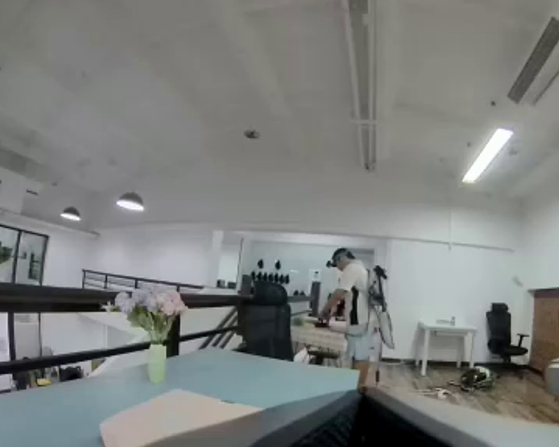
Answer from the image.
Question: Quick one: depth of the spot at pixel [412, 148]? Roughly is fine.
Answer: 3.3m

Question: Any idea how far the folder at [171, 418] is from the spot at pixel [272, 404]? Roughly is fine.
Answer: 0.3m

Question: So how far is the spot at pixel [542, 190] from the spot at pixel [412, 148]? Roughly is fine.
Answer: 2.4m

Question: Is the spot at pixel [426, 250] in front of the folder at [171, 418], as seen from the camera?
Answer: No

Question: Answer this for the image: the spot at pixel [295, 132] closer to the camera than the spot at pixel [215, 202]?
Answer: Yes

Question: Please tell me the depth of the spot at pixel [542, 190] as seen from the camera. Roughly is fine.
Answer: 2.3m

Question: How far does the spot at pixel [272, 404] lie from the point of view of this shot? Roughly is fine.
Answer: 0.6m

